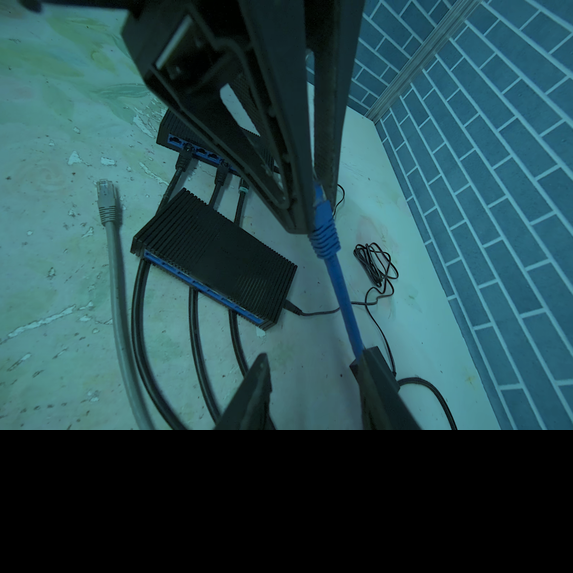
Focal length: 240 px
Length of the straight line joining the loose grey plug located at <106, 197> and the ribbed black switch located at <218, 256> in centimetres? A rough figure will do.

about 11 cm

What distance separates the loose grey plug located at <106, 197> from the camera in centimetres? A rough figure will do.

about 24 cm

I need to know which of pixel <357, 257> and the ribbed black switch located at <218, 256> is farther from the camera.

pixel <357, 257>

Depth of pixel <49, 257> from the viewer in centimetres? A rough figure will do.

about 21 cm

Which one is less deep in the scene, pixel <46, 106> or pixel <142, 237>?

pixel <142, 237>

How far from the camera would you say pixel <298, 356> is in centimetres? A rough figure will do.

about 25 cm

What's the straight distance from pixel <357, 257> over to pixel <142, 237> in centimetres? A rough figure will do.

about 29 cm

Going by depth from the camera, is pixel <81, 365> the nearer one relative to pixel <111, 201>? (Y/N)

Y

